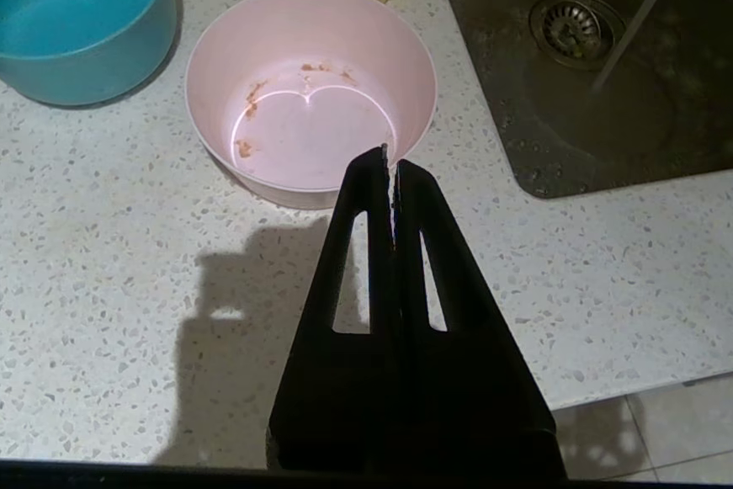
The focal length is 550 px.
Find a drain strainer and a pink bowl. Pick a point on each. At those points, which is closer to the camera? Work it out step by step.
Drain strainer: at (576, 24), depth ~ 65.7 cm
Pink bowl: at (310, 79), depth ~ 31.7 cm
Comparison: 31.7 < 65.7
Answer: pink bowl
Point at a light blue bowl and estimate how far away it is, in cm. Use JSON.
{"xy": [55, 2], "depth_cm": 33.1}
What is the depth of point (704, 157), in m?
0.588
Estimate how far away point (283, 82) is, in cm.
31.5
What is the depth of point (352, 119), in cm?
30.9
